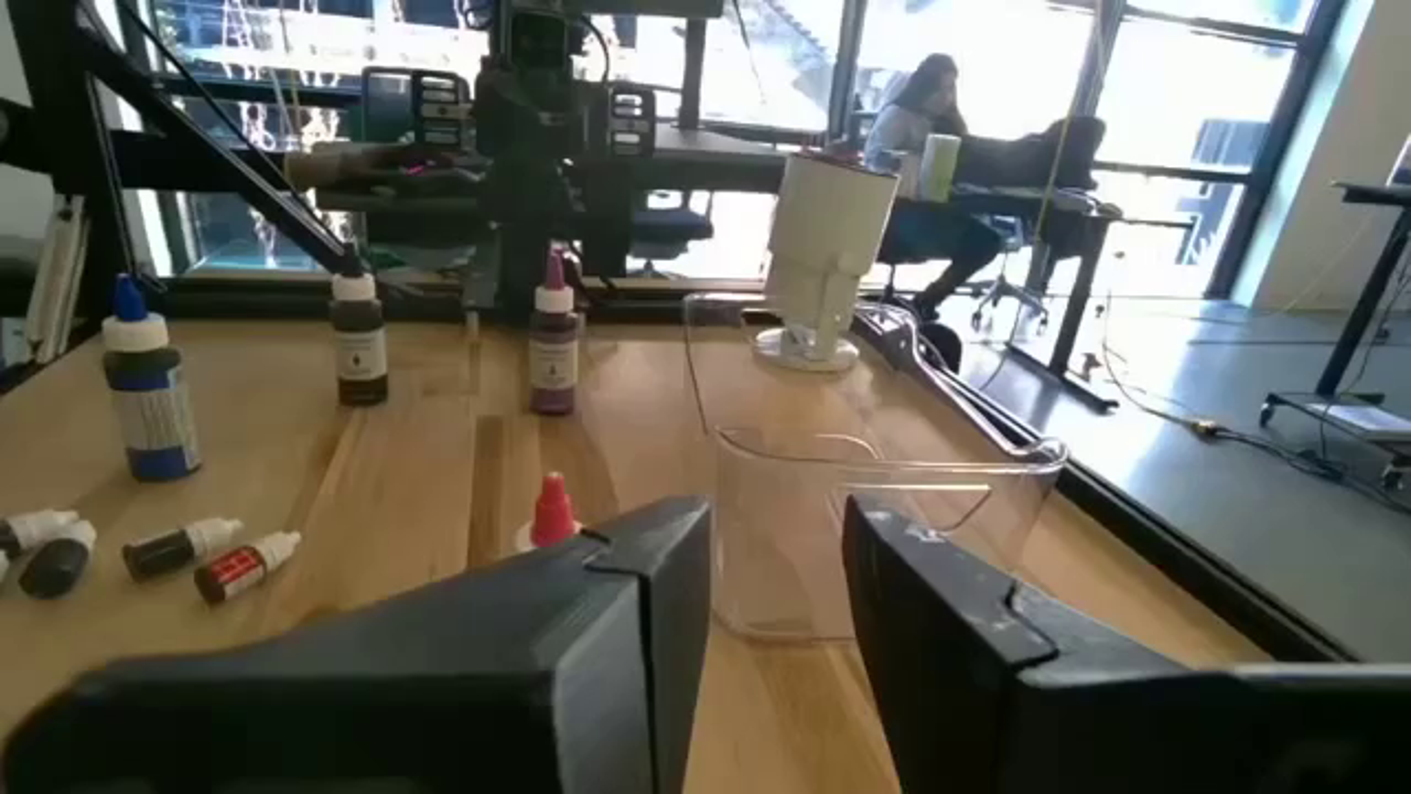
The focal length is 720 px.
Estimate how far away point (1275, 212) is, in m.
4.332
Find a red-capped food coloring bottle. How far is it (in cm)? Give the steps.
Position in the image: (556, 320)
Edges: (554, 252), (554, 413)
Apparent span = 413 − 252 = 161 px
Real span ≈ 12.1 cm
Distance = focal length × real span ÷ apparent span = 720 × 12.1 ÷ 161 = 54.1 cm
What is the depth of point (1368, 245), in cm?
429.2
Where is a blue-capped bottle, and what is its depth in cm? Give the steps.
Position in the image: (144, 376)
Edges: (120, 276), (171, 479)
Apparent span = √((171 − 120)² + (479 − 276)²) = 209 px
Real span ≈ 11.8 cm
Distance = focal length × real span ÷ apparent span = 720 × 11.8 ÷ 209 = 40.7 cm
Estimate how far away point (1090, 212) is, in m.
2.733
